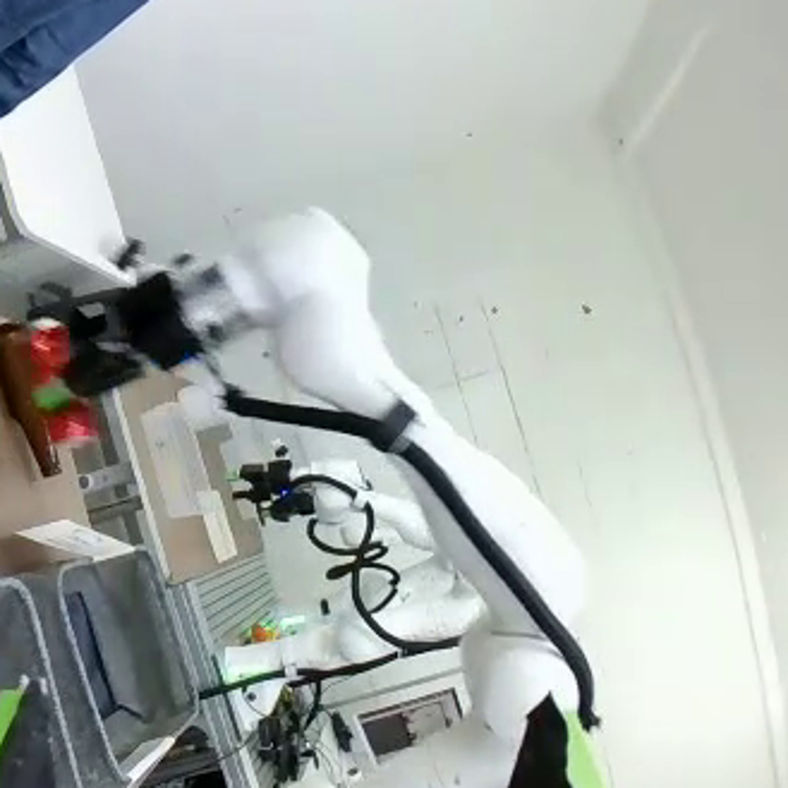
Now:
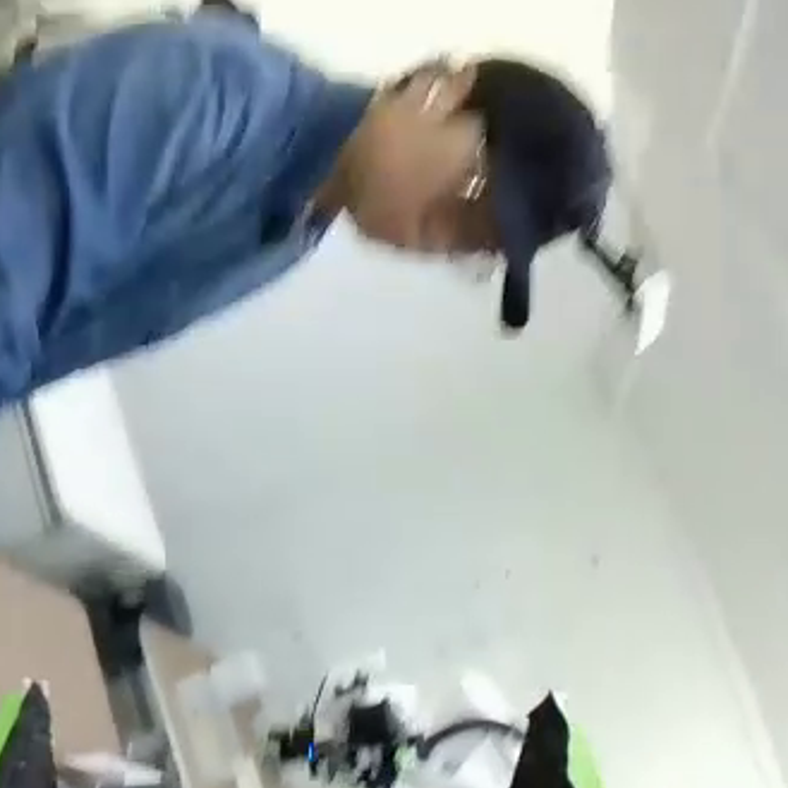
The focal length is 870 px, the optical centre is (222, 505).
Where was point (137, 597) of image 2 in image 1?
[98, 309]
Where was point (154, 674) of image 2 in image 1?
[119, 406]
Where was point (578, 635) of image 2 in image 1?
[562, 383]
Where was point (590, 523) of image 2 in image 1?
[585, 267]
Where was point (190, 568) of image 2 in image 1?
hidden
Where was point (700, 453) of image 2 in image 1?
[713, 215]
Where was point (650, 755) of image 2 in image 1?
[625, 517]
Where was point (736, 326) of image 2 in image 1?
[774, 92]
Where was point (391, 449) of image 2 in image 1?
[378, 166]
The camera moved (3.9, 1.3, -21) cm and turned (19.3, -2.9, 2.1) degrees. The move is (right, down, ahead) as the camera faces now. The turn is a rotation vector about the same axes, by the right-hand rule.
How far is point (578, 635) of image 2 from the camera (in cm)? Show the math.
Match in image 1: (562, 383)
Lens distortion: too large to triangulate
Depth by eye ≈ 326.9 cm
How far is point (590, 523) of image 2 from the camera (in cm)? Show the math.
Match in image 1: (585, 267)
Lens distortion: too large to triangulate
Depth by eye ≈ 335.4 cm
